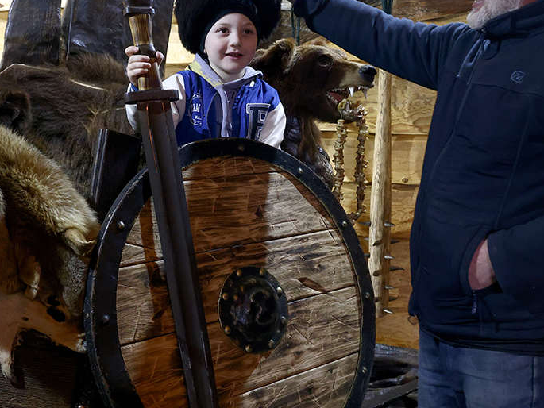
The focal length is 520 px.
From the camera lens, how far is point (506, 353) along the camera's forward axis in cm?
119

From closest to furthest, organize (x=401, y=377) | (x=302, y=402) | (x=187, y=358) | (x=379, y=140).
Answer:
(x=187, y=358), (x=302, y=402), (x=401, y=377), (x=379, y=140)

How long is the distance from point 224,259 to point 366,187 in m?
2.37

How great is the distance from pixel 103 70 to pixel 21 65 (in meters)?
0.25

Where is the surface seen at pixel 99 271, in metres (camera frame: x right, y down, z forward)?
(-0.35, 0.13, 1.06)

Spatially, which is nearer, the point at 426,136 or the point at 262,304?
the point at 262,304

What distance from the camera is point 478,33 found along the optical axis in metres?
1.31

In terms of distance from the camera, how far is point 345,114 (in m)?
2.40

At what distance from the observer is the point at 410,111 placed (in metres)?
3.42

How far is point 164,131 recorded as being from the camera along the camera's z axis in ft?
3.76

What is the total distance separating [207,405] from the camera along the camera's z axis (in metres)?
1.16

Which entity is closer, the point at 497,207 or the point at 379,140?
the point at 497,207

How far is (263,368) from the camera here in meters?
1.30

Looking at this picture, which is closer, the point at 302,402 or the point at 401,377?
the point at 302,402

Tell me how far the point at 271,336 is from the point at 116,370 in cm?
40

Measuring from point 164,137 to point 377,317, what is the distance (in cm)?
262

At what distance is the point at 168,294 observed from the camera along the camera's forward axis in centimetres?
118

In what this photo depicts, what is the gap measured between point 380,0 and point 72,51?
79.1 inches

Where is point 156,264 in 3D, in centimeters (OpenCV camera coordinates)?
(-26, 13, 117)

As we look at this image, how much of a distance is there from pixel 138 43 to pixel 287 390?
91 cm

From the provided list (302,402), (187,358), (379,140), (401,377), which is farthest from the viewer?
(379,140)

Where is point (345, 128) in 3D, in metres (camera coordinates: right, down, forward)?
(0.42, -0.43, 2.93)

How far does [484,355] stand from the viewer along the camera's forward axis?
4.01 ft
